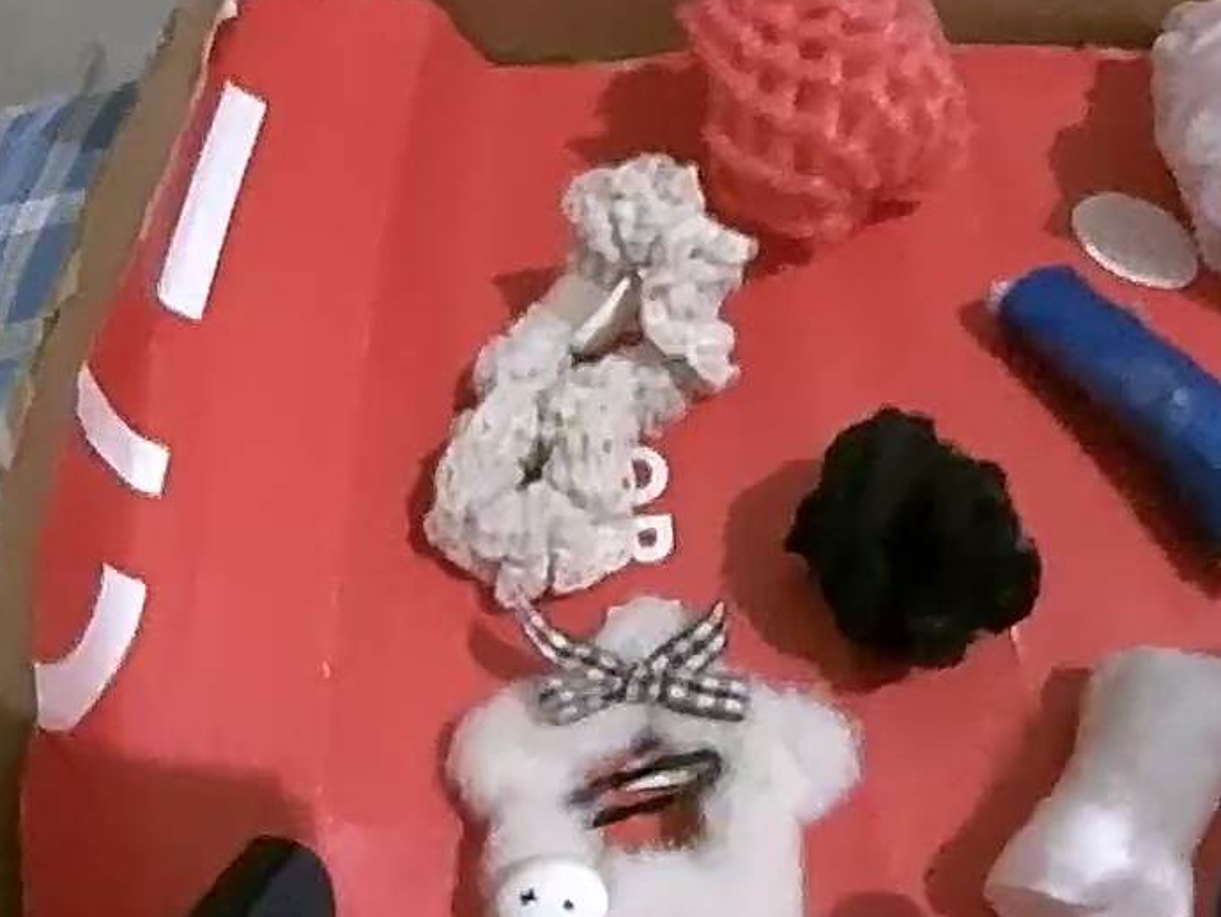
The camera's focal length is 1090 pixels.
1. Is the width of the black pom-pom smaller than 2 centimeters? (yes/no)
No
2. When the red bumpy sponge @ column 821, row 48 is moved to the black pom-pom, is the motion up or down in the image?
Down
3. which way should the black pom-pom move sideways to be horizontally centered in the image? one word please.
Left
